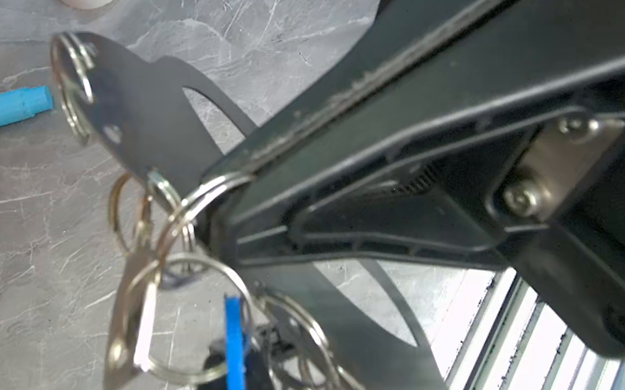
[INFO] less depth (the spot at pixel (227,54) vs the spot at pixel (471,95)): The spot at pixel (471,95).
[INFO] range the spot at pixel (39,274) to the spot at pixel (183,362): 16.2 cm.
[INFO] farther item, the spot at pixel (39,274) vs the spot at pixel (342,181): The spot at pixel (39,274).
